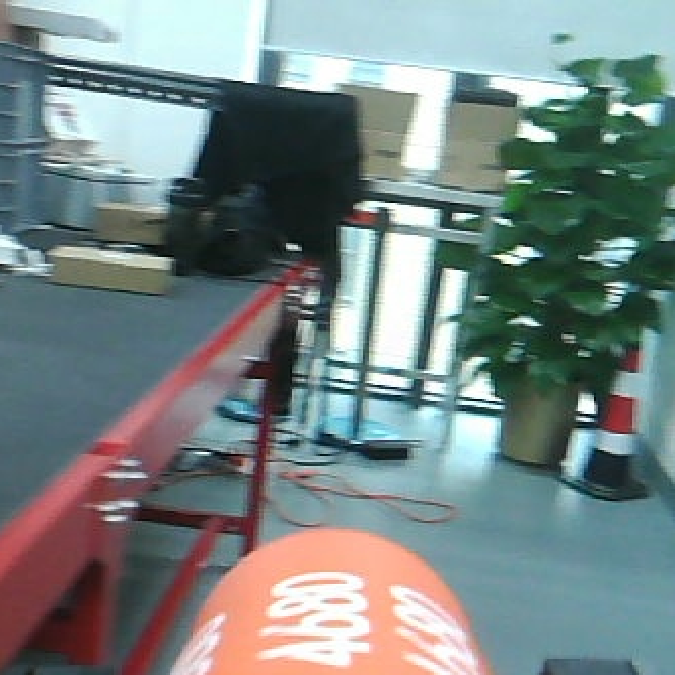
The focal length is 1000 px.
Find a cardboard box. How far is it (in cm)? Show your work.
Position in the image: (78, 264)
Edges: (50, 263), (171, 276)
Apparent size = sqrt((171 - 50)**2 + (276 - 263)**2) = 122 px
Real size ~ 23.1 cm
Depth = focal length * real size / apparent size = 1000 * 23.1 / 122 = 189.3 cm
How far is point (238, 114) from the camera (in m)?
2.41
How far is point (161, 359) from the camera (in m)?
1.49
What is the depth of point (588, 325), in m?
3.09
